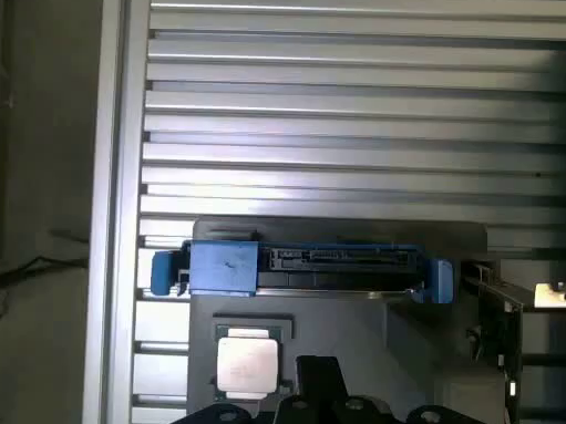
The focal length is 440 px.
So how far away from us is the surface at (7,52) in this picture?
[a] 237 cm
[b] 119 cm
[b] 119 cm
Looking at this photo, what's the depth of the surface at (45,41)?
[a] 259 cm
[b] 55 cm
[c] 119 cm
[c] 119 cm
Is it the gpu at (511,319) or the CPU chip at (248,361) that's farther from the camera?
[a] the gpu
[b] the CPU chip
[b] the CPU chip
